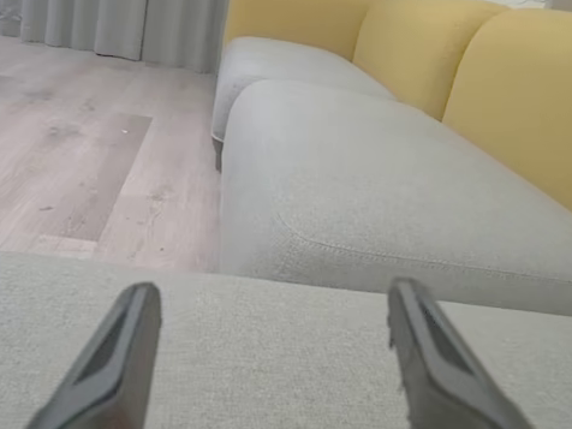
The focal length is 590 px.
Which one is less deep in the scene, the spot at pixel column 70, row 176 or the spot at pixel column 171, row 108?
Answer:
spot at pixel column 70, row 176
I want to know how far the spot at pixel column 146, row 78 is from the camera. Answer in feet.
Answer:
10.5
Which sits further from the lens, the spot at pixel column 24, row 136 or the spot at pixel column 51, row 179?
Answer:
spot at pixel column 24, row 136
